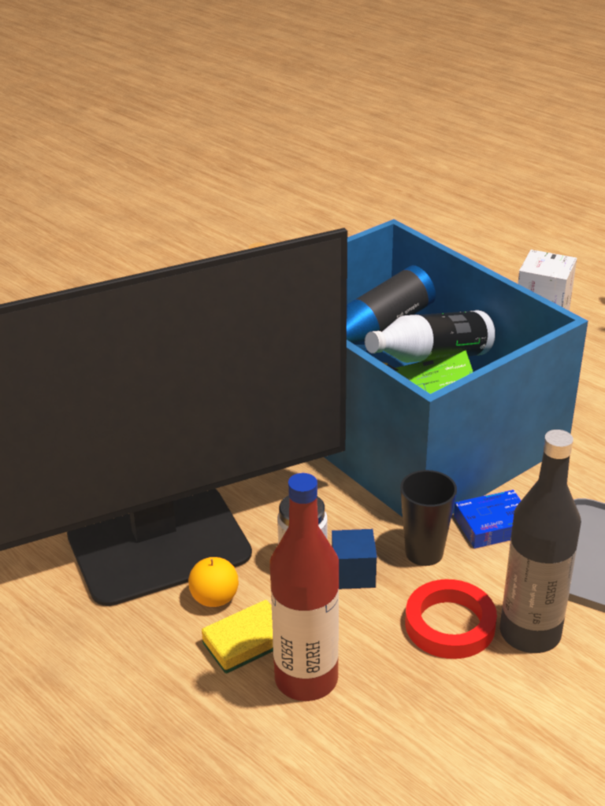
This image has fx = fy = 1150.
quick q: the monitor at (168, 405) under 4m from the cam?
Yep.

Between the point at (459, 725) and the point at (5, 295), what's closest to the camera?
point at (459, 725)

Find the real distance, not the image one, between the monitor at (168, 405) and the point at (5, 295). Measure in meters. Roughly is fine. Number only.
0.8

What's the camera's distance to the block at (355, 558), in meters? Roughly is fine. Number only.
1.5

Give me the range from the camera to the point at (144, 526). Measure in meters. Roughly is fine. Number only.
1.5

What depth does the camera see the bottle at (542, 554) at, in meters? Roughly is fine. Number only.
1.3

